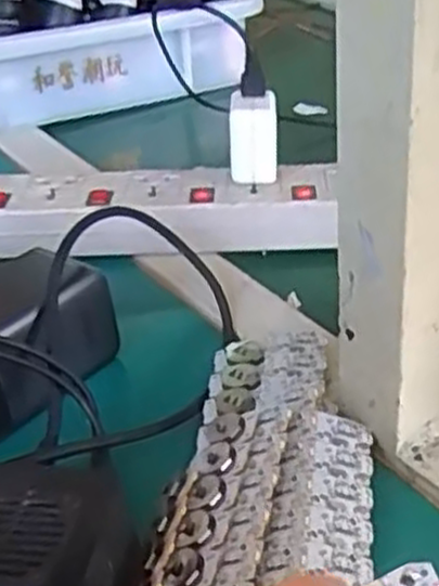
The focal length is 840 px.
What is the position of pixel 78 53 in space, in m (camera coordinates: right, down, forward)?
(-0.113, -0.195, 0.719)

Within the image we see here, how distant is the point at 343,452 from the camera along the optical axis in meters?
0.351

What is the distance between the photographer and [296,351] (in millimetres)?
413

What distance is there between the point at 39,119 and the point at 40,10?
0.297 ft

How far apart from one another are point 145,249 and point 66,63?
258 mm

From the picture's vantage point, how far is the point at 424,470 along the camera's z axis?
13.76 inches

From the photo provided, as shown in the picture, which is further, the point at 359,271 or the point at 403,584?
the point at 359,271

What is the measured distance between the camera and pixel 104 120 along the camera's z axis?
782mm

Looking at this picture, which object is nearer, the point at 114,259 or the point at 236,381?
the point at 236,381

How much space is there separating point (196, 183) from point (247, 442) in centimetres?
23.4

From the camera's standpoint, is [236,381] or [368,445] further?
[236,381]

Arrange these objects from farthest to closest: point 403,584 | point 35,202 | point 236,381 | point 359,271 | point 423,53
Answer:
point 35,202 > point 236,381 > point 359,271 > point 423,53 > point 403,584

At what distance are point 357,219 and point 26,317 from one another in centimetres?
16.4

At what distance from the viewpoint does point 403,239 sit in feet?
0.993

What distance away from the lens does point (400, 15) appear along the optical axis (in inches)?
10.52

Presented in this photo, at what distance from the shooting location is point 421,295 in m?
0.319

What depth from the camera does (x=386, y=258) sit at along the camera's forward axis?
0.316 m

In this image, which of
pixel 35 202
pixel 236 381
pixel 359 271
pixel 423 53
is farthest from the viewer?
pixel 35 202

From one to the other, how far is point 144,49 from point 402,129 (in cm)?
49.9

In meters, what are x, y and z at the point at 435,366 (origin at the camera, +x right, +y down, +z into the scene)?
(0.091, 0.031, 0.345)

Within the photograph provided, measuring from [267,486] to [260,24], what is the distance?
702mm

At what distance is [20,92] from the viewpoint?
727 mm

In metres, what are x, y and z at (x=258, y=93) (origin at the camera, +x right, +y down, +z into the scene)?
(0.025, -0.123, 0.530)
